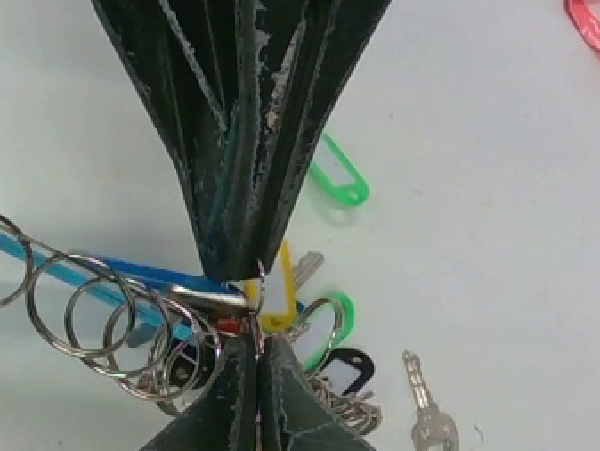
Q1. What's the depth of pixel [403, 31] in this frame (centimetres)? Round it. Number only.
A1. 39

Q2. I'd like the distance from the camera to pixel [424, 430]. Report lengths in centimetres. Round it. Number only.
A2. 32

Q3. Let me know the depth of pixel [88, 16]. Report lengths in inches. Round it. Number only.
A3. 12

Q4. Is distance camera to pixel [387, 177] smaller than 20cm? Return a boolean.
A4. false

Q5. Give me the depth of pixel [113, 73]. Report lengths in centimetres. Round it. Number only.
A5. 30

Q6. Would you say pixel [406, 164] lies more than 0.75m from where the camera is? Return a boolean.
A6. false

